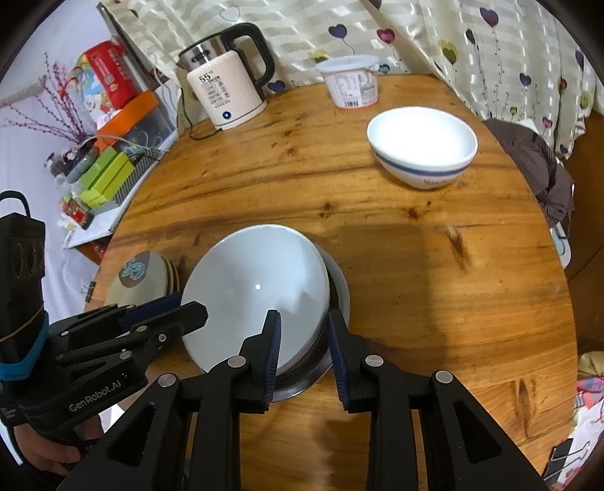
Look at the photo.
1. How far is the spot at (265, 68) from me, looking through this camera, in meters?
The camera is 0.42 m from the spot at (265, 68).
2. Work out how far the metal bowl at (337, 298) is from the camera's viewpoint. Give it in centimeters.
14 cm.
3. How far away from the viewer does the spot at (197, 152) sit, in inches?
The spot at (197, 152) sits about 18 in away.
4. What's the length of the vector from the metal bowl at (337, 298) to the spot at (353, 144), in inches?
Best guess: 9 in.
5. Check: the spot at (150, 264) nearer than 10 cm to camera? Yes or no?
No
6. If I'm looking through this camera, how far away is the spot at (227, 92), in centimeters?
Roughly 39 cm.
